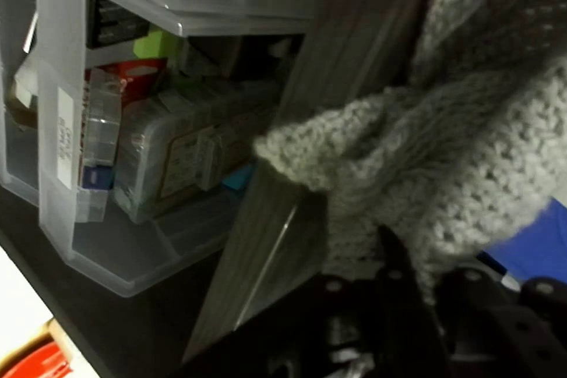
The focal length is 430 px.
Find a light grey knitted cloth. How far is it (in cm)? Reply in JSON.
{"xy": [489, 155], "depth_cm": 11.7}
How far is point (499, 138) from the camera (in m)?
0.116
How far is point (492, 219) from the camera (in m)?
0.123
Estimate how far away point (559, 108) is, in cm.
10.9
